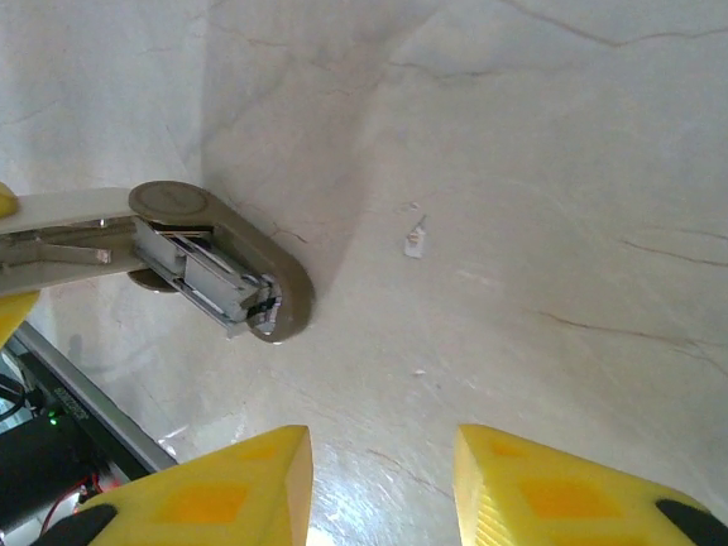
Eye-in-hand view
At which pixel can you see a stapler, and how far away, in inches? [212, 264], 6 in
